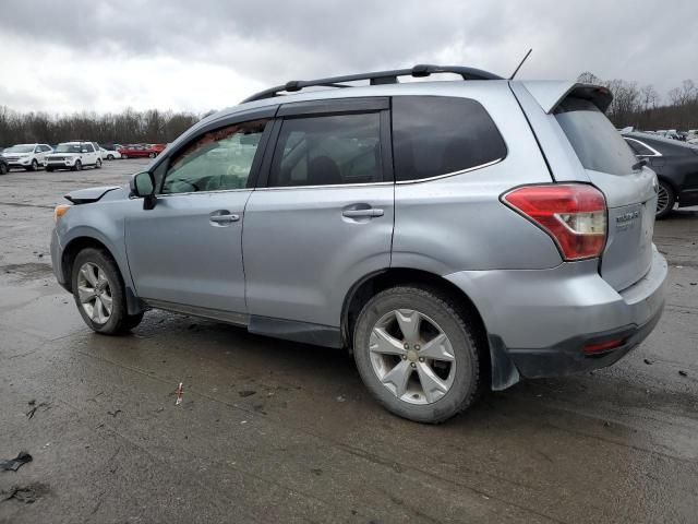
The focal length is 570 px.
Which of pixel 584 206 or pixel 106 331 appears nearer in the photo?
pixel 584 206

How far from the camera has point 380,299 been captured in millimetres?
3240

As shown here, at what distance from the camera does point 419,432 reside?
3189 millimetres

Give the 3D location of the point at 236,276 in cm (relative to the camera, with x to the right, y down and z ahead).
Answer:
(-76, 10, 388)

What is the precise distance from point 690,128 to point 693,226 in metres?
75.2

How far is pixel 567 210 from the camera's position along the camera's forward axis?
8.95ft

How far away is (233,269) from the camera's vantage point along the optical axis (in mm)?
3867

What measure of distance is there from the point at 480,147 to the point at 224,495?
2.14 meters

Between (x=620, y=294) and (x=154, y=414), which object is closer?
(x=620, y=294)

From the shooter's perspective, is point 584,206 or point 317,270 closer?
point 584,206

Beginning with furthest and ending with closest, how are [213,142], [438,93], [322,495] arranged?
1. [213,142]
2. [438,93]
3. [322,495]

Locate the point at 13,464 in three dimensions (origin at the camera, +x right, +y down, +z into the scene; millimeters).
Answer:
(-1734, 1046, 2961)

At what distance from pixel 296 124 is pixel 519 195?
1602 millimetres

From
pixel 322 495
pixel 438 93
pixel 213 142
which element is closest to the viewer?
pixel 322 495

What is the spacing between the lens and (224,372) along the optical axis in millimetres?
4105

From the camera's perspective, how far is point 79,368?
425 cm

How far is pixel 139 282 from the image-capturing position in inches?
179

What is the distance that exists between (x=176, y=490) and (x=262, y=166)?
2034 millimetres

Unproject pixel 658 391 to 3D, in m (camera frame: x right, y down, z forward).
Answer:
(1.96, 0.82, 3.62)

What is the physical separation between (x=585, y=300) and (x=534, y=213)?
0.48m

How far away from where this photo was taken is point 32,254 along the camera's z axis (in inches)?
353

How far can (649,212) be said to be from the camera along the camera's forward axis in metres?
3.34

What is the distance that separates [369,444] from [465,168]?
1560 mm
